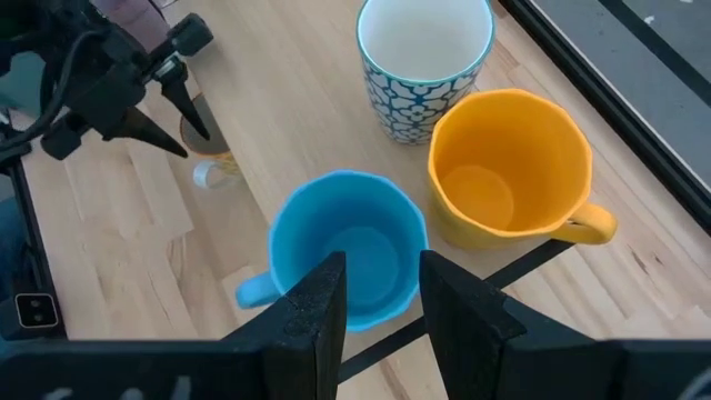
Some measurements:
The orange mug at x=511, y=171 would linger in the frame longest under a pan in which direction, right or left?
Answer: Right.
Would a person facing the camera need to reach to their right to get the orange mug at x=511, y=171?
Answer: No.
